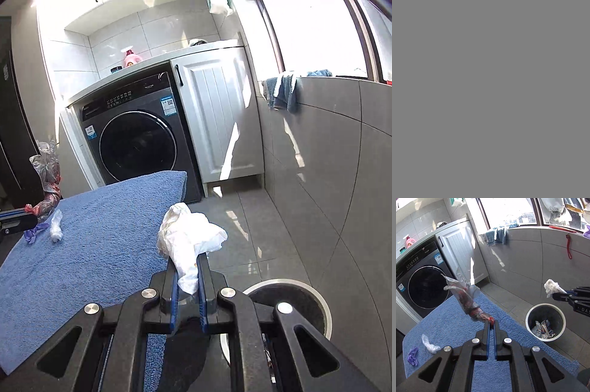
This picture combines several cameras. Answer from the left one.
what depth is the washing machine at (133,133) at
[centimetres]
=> 95.6 cm.
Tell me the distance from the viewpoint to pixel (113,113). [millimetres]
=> 897 mm.
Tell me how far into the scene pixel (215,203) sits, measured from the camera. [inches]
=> 46.0 in.
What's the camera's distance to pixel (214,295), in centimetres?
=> 7.2 cm.
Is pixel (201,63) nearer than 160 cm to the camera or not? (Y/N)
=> Y.
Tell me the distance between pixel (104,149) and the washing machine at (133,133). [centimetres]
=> 22.0 cm.
